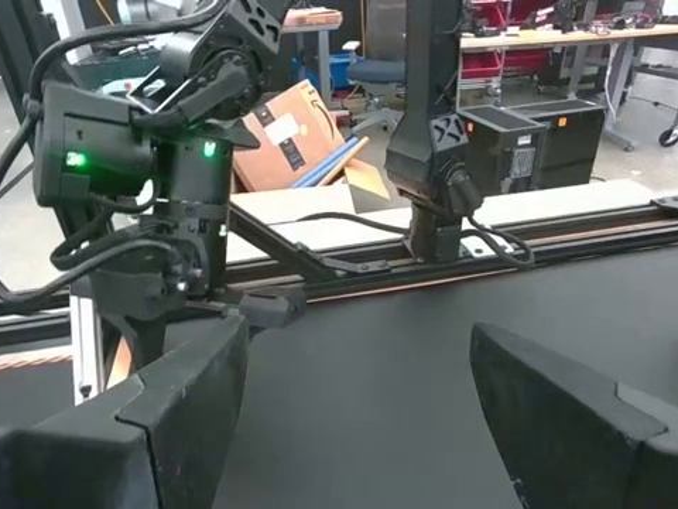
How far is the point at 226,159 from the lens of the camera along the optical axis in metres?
0.311

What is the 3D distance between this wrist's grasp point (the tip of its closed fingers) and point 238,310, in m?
0.220

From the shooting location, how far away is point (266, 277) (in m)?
0.514

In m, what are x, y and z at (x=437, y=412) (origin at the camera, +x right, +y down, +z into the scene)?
(0.078, 0.126, 0.371)

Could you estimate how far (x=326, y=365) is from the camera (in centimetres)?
41.8

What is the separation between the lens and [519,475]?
0.290 ft

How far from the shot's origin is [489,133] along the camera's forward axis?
2.076 meters

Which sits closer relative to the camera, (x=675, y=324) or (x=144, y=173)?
(x=144, y=173)

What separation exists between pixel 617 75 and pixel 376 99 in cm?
165.8

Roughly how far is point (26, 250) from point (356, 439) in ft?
8.318

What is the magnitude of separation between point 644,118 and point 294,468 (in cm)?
414.7

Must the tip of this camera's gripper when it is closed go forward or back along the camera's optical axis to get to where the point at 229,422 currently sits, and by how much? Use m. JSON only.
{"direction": "back", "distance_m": 0.020}

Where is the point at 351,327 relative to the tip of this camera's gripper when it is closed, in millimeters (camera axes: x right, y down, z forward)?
(6, 53, 351)

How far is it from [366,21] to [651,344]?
10.953 feet

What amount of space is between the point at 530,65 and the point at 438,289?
13.960 feet

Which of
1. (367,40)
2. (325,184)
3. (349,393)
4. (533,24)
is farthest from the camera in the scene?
(367,40)

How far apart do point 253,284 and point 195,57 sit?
271 mm

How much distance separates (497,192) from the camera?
6.961ft

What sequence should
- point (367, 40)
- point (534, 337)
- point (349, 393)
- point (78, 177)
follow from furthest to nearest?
point (367, 40) → point (534, 337) → point (349, 393) → point (78, 177)

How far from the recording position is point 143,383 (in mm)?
69

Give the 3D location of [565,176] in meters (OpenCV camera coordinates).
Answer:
(1.133, -0.392, 2.344)

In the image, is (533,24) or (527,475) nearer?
(527,475)

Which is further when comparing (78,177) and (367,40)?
(367,40)

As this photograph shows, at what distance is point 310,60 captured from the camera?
3048mm

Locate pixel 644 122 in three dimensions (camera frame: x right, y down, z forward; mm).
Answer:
(2265, -979, 3487)

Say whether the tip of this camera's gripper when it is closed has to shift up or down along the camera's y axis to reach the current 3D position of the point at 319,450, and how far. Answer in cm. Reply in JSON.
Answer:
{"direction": "down", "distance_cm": 12.8}

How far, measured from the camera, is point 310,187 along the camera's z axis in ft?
6.803
